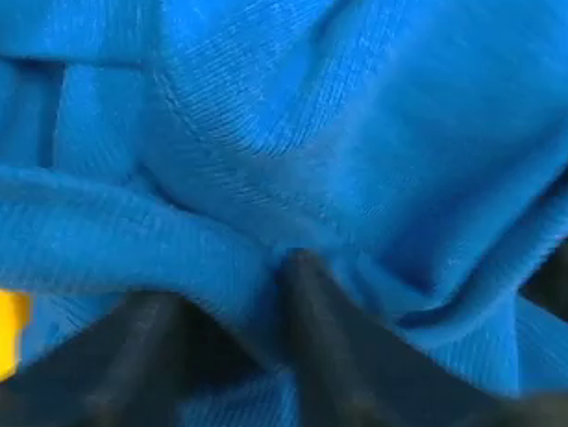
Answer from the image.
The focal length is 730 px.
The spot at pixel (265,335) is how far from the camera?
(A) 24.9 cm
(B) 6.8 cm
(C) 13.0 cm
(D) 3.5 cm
(C)
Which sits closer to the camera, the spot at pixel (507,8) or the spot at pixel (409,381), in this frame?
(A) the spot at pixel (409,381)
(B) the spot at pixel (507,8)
(A)
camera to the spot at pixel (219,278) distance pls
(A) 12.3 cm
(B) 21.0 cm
(A)
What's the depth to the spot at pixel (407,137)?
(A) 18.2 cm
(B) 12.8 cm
(B)
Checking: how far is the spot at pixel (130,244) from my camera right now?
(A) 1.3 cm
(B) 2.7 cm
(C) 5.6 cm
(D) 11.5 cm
(D)
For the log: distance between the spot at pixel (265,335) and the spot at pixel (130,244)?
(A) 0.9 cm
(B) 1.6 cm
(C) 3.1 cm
(C)
